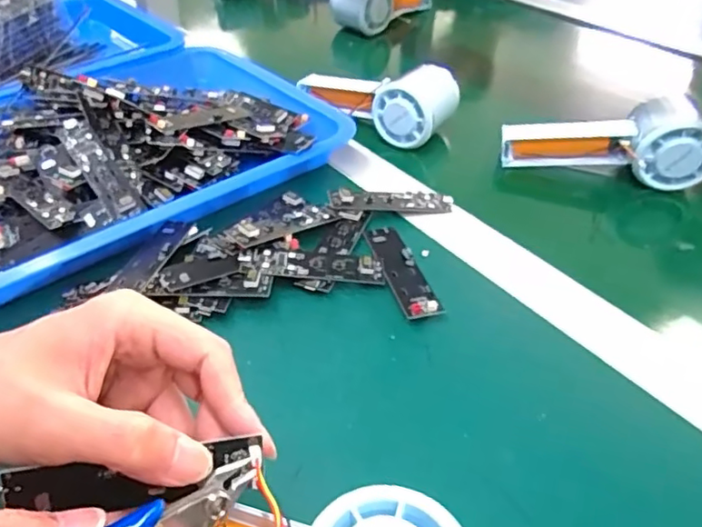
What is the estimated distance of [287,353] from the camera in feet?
1.130

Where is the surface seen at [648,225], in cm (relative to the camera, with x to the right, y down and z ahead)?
(23.3, -3.0, 48.4)

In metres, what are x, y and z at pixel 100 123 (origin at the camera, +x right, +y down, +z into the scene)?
(-0.185, -0.104, 0.424)

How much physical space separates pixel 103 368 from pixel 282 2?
0.897 metres

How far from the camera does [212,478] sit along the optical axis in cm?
20.8

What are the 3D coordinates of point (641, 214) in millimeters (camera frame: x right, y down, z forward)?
(227, -38, 483)

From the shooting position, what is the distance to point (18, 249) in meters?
0.372

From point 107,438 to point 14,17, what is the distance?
1.891 feet

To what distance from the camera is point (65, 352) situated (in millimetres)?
212

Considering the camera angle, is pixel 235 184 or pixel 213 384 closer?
pixel 213 384

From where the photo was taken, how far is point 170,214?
15.76 inches

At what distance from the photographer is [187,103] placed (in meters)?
0.508

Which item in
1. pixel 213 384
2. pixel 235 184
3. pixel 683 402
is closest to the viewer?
pixel 213 384

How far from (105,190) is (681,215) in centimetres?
42.5

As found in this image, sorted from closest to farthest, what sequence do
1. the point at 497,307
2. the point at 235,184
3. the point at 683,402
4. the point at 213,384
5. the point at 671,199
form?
the point at 213,384 → the point at 683,402 → the point at 497,307 → the point at 235,184 → the point at 671,199

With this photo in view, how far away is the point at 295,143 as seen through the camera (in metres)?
0.455

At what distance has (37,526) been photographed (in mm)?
169

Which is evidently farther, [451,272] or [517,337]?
[451,272]

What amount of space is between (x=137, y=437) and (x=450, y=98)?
428 mm

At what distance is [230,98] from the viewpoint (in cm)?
52.7

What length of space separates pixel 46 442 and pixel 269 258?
0.205m

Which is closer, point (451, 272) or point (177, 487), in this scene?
point (177, 487)
